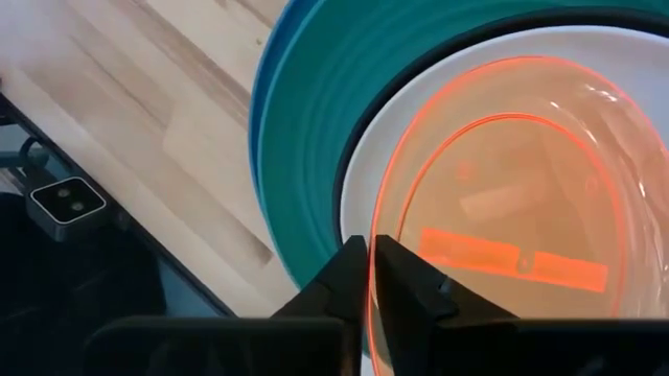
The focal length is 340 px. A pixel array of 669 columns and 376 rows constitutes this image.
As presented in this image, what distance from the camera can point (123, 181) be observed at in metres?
0.315

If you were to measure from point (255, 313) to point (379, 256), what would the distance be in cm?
24.8

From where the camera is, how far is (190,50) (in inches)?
9.35

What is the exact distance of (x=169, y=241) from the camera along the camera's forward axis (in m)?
0.320

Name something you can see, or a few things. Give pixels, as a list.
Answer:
- translucent orange plate (523, 209)
- white plate (360, 157)

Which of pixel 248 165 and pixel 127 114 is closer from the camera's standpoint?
pixel 248 165

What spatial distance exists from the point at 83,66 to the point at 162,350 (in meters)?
0.339

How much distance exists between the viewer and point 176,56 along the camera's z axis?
244mm

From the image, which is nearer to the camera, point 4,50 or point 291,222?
point 291,222

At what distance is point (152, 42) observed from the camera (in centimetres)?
24.8

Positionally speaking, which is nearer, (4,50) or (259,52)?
(259,52)

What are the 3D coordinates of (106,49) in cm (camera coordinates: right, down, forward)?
(-18.4, -11.2, 26.8)

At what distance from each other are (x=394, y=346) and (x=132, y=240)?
341mm

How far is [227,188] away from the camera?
0.881ft

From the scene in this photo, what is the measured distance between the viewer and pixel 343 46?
0.604 feet

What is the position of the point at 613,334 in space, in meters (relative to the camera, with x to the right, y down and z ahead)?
(0.028, 0.015, 0.035)

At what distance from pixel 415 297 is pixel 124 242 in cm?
36.8

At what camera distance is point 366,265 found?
3.29 inches
